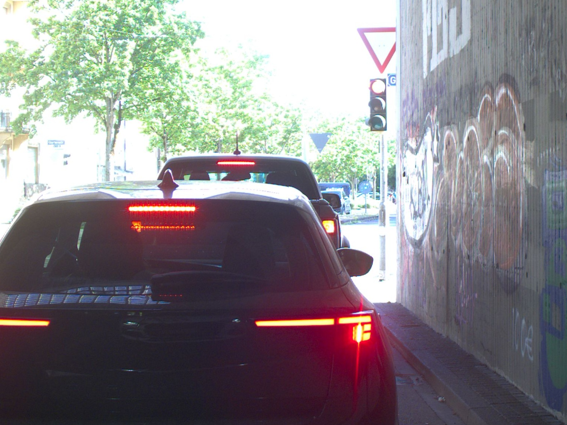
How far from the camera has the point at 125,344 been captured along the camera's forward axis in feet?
14.4

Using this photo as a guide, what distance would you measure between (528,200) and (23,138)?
57117 mm

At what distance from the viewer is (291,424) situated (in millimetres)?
4314

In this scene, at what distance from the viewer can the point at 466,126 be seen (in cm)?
1139

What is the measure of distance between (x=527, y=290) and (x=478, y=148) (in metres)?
2.29

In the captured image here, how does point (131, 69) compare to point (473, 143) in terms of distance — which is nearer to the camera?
point (473, 143)

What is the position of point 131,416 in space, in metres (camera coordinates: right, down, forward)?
(-0.51, 0.69, 4.31)

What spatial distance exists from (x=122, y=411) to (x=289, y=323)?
639 millimetres

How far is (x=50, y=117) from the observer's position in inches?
2246

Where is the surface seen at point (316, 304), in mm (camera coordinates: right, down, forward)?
(119, 323, 4494)

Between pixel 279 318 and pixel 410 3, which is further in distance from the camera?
pixel 410 3

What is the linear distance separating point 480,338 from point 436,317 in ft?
8.30

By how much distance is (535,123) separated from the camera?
8575 millimetres

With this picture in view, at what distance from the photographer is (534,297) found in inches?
342

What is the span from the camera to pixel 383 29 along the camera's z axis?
19.6 meters

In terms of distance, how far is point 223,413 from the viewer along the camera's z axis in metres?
4.38

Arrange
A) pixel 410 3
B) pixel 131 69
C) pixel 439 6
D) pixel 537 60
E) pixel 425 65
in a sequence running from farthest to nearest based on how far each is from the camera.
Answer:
pixel 131 69 → pixel 410 3 → pixel 425 65 → pixel 439 6 → pixel 537 60

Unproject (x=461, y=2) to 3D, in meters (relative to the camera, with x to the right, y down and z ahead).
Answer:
(1.63, -1.91, 11.68)

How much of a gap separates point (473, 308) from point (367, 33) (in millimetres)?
8968

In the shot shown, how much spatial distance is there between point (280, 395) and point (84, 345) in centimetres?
69

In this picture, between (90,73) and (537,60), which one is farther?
(90,73)

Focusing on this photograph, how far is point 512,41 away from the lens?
368 inches

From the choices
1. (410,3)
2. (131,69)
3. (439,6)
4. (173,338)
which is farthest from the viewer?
(131,69)
